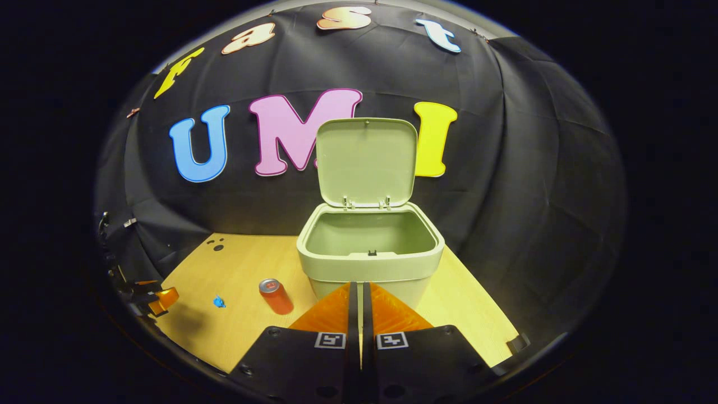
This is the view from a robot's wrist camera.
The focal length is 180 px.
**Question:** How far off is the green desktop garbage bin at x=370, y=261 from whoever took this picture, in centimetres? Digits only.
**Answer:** 20.0

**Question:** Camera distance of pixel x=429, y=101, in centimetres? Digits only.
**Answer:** 45.0

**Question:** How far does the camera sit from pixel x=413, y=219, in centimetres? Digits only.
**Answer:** 35.1

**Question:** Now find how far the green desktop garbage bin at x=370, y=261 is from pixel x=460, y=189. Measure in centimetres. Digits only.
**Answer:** 60.5

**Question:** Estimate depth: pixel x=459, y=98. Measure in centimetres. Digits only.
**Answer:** 43.9

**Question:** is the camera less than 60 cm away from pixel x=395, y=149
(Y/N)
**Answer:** Y

